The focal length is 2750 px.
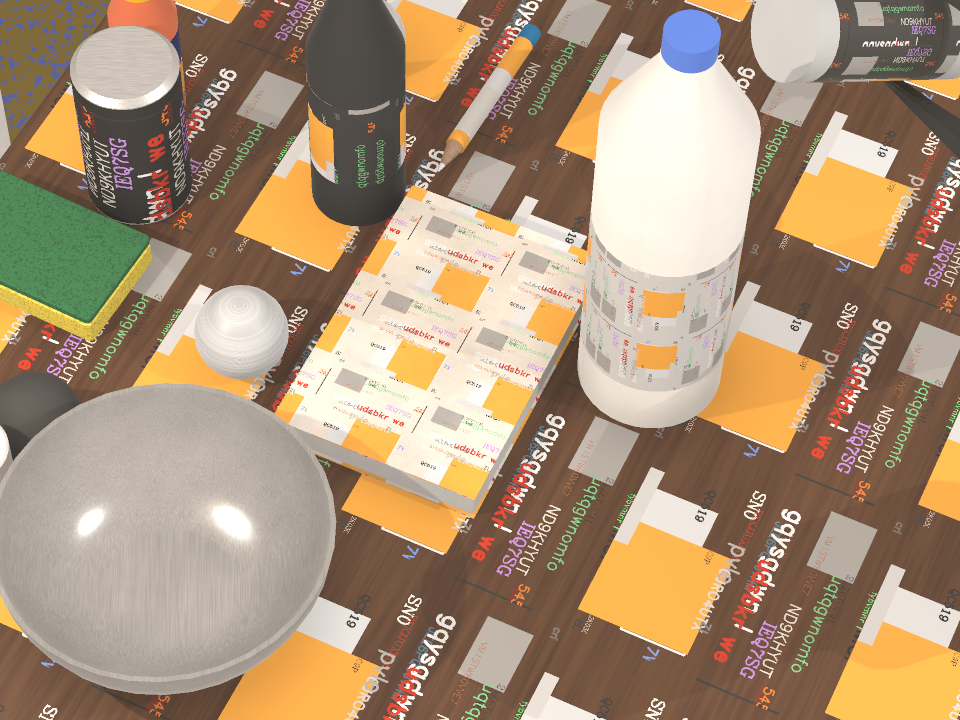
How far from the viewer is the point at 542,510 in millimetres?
1623

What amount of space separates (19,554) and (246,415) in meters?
0.151

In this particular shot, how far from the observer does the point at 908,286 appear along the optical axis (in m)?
1.721

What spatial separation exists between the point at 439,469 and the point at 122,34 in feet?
1.079

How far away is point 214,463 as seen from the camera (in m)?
1.606

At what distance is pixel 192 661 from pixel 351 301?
256 millimetres

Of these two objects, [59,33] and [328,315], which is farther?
[59,33]

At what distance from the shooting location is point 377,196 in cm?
171.8

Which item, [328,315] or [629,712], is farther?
[328,315]

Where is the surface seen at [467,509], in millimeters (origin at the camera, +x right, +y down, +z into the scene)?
(-7, 88, 1618)

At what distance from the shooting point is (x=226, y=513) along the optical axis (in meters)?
1.606

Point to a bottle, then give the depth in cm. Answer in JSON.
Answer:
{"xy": [666, 230], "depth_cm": 149.5}

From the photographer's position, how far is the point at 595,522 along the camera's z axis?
5.313 ft

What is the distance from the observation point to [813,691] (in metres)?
1.559

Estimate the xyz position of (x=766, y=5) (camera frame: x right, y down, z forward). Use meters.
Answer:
(0.165, -0.204, 1.582)

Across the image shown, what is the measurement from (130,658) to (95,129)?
328 mm

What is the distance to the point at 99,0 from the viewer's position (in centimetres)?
276.3

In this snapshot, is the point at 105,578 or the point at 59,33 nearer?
the point at 105,578

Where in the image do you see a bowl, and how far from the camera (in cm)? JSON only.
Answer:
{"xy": [164, 537], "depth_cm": 160.3}
